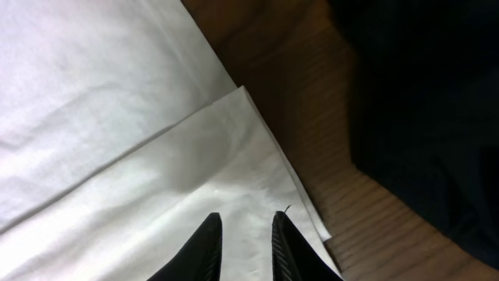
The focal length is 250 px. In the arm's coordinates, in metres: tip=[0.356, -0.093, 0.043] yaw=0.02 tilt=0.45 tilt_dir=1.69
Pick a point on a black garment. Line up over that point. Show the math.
Black garment: pixel (423, 41)
Spot straight below the gripper: (251, 201)
Offset right in the picture ≈ 0.078 m
Offset up in the picture ≈ 0.079 m
Picture right, in the arm's axes = (cos(yaw), sin(yaw)) = (cos(0.02), sin(0.02)) = (1.000, 0.020)
Picture up, in the arm's axes = (-sin(yaw), cos(yaw)) = (-0.020, 1.000)
Move = offset right × picture right + offset up × picture up = 0.078 × (1.000, 0.020) + 0.079 × (-0.020, 1.000) = (0.076, 0.081) m
Goal = tip + move = (0.356, -0.093) + (0.076, 0.081) = (0.432, -0.012) m
Length of the move = √(0.076² + 0.081²) = 0.111 m
Lined up before moving (within 0.02 m)? 0.111 ≥ 0.02, so no
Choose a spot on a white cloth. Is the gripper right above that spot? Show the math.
White cloth: pixel (120, 168)
Spot straight below the gripper: (251, 201)
Offset right in the picture ≈ -0.079 m
Offset up in the picture ≈ 0.019 m
Picture right, in the arm's axes = (cos(yaw), sin(yaw)) = (cos(0.02), sin(0.02)) = (1.000, 0.020)
Picture up, in the arm's axes = (-sin(yaw), cos(yaw)) = (-0.020, 1.000)
Move = offset right × picture right + offset up × picture up = -0.079 × (1.000, 0.020) + 0.019 × (-0.020, 1.000) = (-0.079, 0.017) m
Goal = tip + move = (0.356, -0.093) + (-0.079, 0.017) = (0.277, -0.076) m
Length of the move = √((-0.079)² + 0.017²) = 0.081 m
Lined up (within 0.02 m)? 0.081 ≥ 0.02, so no
